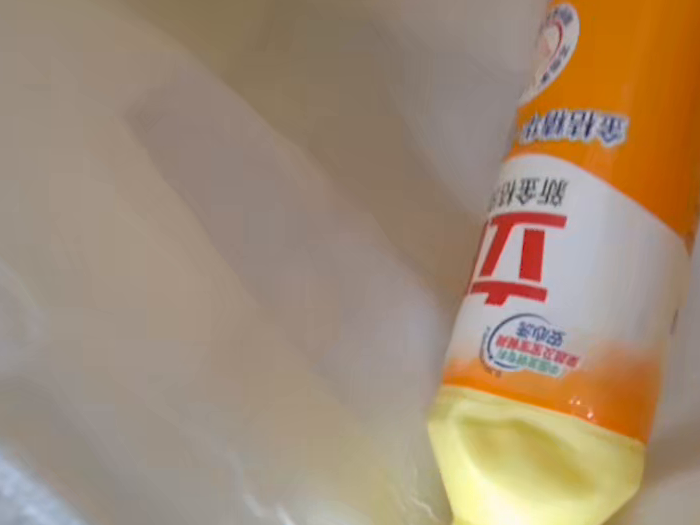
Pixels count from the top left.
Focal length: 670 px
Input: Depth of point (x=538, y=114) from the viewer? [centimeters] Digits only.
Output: 17.0
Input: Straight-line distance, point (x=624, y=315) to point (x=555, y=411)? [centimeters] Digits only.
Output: 2.7
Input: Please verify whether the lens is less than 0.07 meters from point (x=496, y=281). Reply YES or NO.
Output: NO.
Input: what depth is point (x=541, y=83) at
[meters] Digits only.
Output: 0.174
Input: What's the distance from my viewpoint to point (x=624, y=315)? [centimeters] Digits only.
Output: 14.4
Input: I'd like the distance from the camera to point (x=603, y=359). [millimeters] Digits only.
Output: 140
